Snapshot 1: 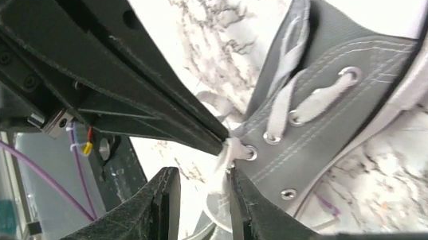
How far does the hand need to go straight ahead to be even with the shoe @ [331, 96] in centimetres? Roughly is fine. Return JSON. {"estimate_cm": 4}
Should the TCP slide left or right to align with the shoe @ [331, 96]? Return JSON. {"estimate": "right"}
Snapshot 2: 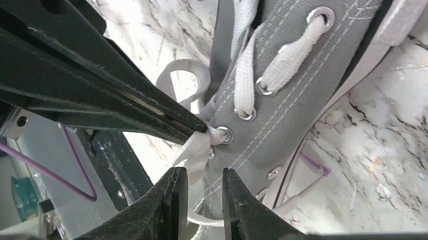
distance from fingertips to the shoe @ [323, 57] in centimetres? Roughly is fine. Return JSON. {"estimate_cm": 7}
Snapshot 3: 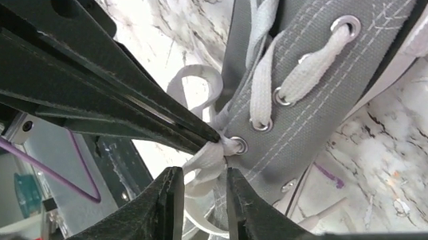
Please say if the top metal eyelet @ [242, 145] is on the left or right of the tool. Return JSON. {"estimate": "right"}
